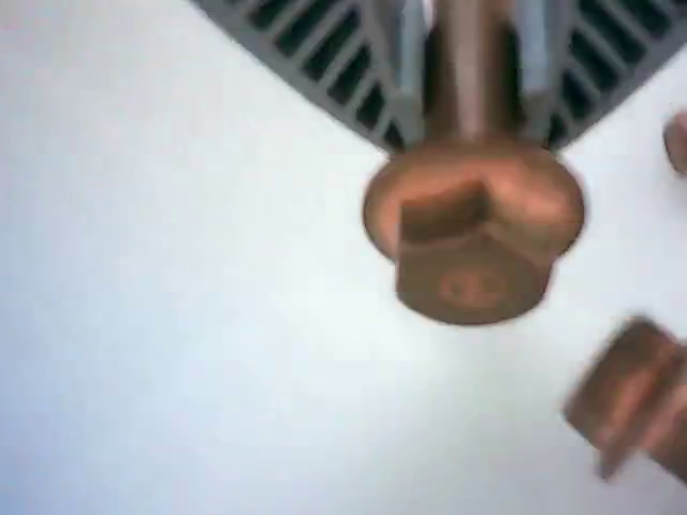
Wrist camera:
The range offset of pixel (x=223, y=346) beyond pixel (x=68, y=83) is 0.05 metres.
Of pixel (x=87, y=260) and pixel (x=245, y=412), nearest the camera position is pixel (x=87, y=260).
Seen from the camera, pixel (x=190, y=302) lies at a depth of 0.18 metres.
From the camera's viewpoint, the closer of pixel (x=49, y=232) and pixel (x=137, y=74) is pixel (x=137, y=74).
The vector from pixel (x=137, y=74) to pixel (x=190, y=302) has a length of 0.08 metres.
